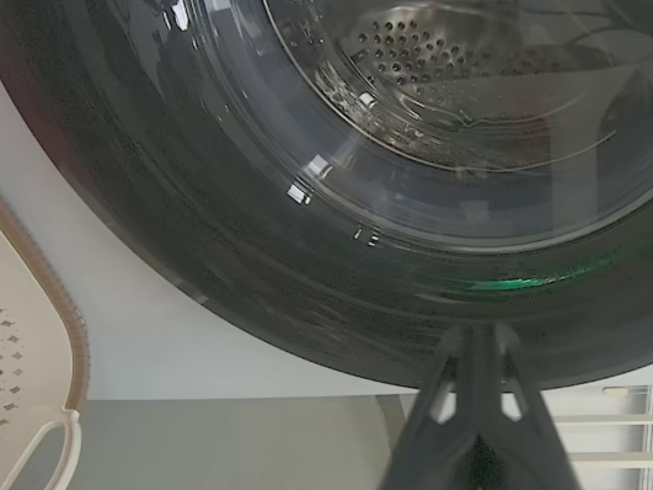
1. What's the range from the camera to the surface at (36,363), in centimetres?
52.1 centimetres
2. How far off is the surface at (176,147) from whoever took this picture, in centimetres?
37.9 centimetres
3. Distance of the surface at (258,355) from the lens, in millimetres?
518 millimetres
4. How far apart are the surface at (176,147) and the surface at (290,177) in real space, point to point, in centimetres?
6.8 centimetres
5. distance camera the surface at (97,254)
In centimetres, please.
49.2 centimetres
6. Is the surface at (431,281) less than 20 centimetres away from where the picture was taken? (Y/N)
N
